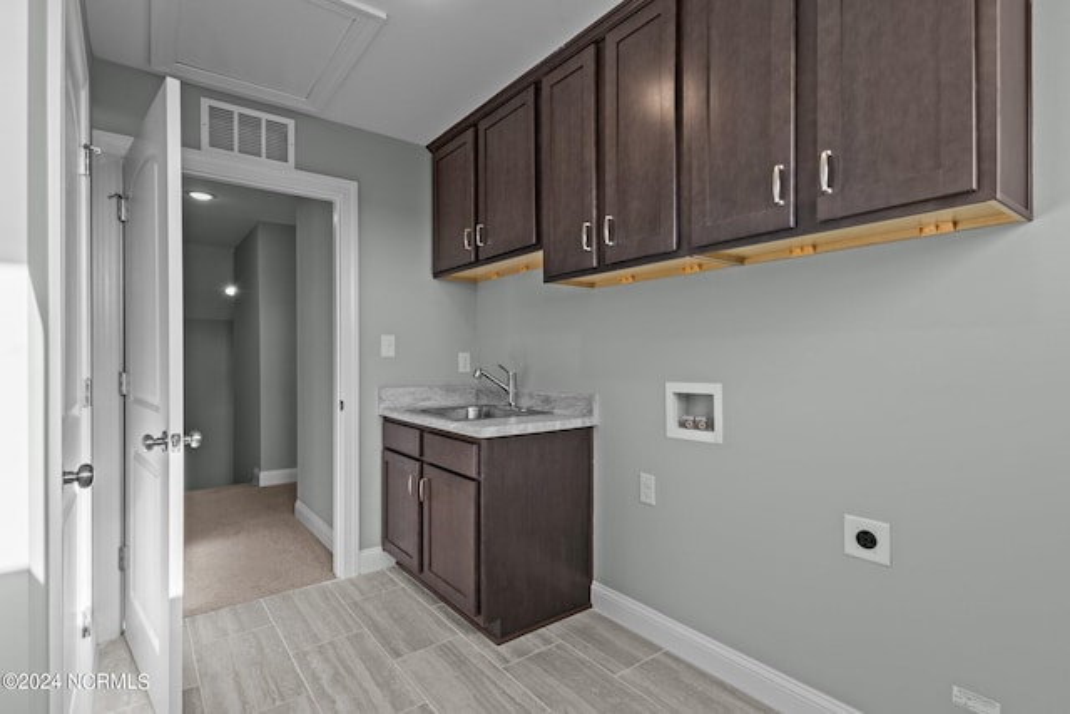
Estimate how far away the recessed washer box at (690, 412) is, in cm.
207.0
